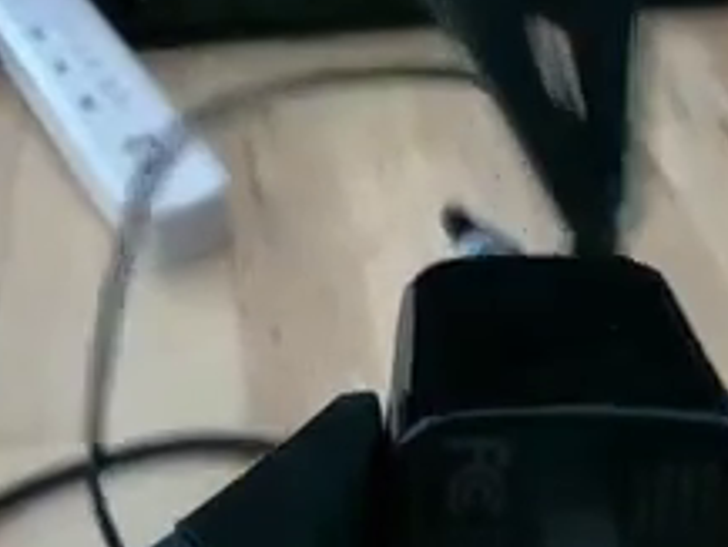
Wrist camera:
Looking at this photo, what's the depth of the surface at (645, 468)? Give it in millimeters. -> The surface at (645, 468) sits about 87 millimeters away.
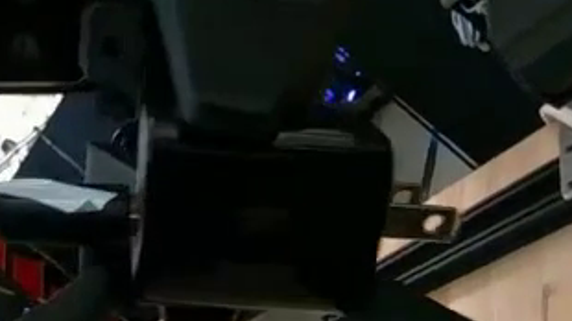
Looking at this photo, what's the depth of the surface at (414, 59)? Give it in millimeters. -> The surface at (414, 59) sits about 2601 millimeters away.
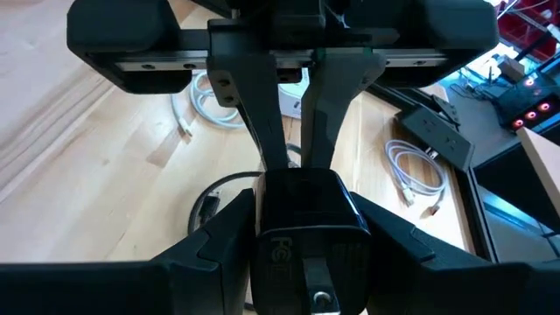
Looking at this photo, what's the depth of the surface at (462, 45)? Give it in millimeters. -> The surface at (462, 45) sits about 126 millimeters away.
